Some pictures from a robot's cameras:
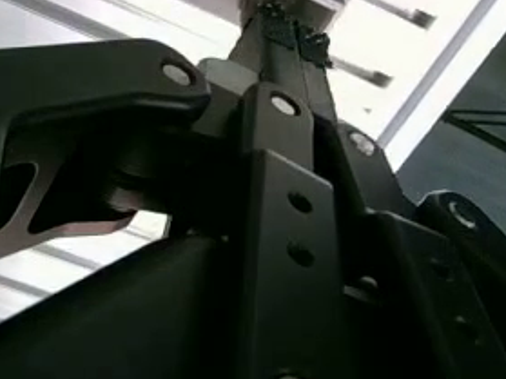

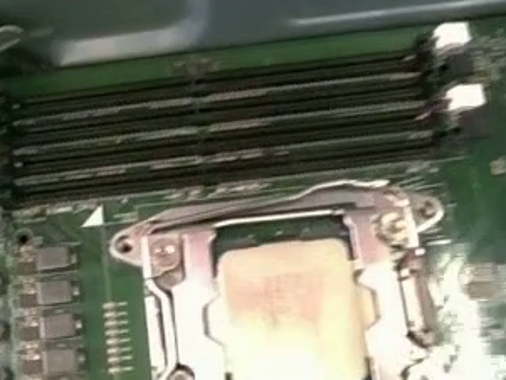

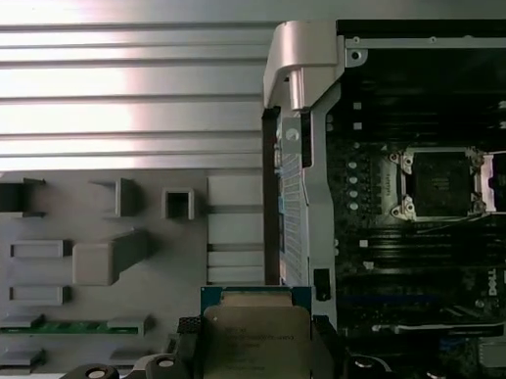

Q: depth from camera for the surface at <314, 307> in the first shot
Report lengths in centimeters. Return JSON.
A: {"value_cm": 7.9}
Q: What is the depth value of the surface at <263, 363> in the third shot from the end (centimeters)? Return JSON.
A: {"value_cm": 6.9}
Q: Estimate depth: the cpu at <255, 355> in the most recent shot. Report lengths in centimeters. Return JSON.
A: {"value_cm": 15.3}
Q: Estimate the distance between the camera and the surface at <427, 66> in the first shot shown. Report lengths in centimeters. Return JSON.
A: {"value_cm": 37.9}
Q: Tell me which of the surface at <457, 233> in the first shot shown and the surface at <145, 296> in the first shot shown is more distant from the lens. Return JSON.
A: {"value": "surface at <457, 233> in the first shot shown"}
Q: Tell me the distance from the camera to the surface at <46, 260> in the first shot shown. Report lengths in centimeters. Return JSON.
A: {"value_cm": 46.3}
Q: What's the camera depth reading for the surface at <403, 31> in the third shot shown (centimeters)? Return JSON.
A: {"value_cm": 25.0}
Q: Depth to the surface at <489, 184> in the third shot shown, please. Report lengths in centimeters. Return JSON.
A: {"value_cm": 39.6}
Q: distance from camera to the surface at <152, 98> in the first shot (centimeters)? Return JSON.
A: {"value_cm": 10.2}
